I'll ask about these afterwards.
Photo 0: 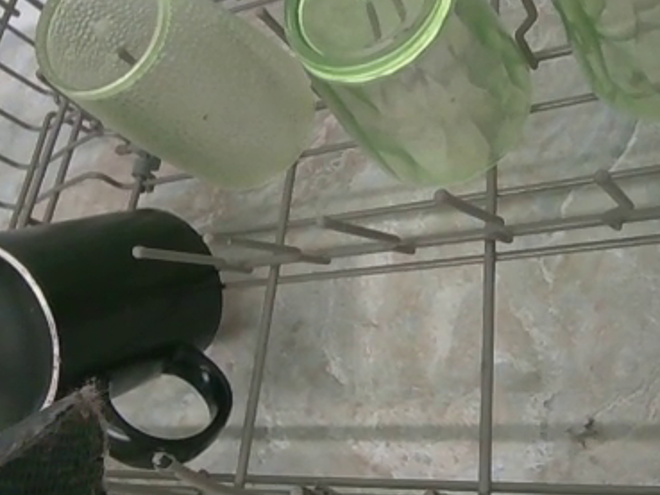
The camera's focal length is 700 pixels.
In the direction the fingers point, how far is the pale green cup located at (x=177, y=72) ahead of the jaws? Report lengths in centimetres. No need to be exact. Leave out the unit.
19
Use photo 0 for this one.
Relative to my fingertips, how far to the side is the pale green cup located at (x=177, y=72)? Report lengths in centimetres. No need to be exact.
left: 10
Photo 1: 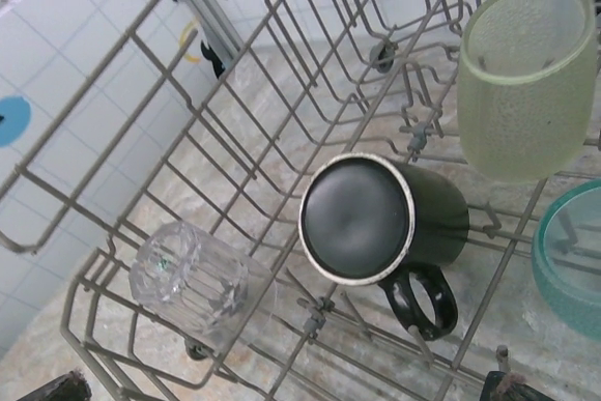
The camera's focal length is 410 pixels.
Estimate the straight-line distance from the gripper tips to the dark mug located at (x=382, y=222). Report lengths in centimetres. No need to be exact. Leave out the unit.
16
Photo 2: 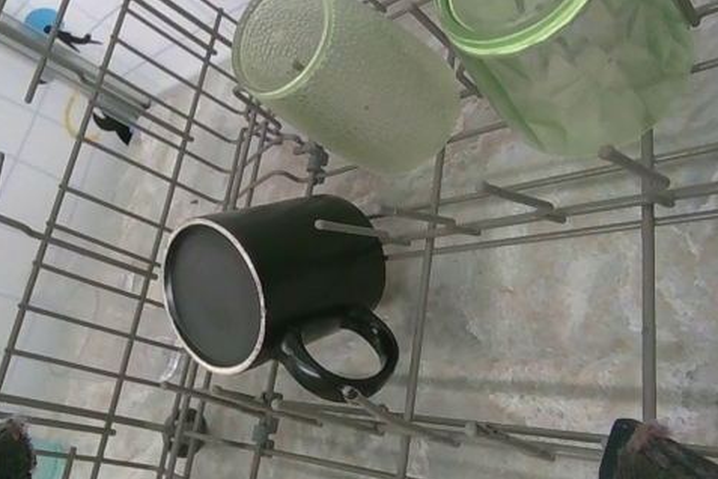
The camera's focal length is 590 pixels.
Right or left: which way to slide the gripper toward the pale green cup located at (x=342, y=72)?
right
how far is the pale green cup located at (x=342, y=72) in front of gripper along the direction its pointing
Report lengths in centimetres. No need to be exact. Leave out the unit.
20
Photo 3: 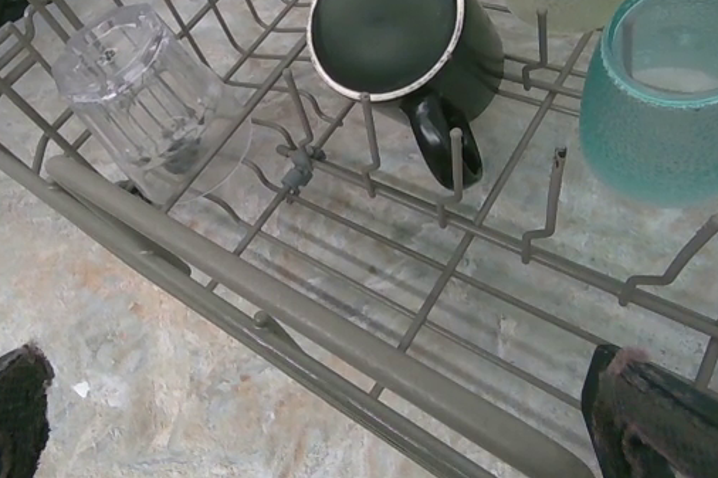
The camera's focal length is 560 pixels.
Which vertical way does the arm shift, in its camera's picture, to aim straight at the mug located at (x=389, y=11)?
up
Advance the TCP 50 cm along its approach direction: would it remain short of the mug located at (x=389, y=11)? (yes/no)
no
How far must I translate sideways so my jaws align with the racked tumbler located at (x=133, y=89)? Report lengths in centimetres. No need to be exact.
left: 9
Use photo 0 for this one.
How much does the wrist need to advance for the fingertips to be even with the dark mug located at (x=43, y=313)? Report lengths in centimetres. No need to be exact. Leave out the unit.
14
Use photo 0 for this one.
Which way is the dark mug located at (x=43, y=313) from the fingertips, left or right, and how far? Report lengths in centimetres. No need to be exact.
left: 14
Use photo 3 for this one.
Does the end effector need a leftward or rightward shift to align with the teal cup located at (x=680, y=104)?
right
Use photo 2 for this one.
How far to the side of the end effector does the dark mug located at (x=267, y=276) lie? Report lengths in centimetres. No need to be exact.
left: 2
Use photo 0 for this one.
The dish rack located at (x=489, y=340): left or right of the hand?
right
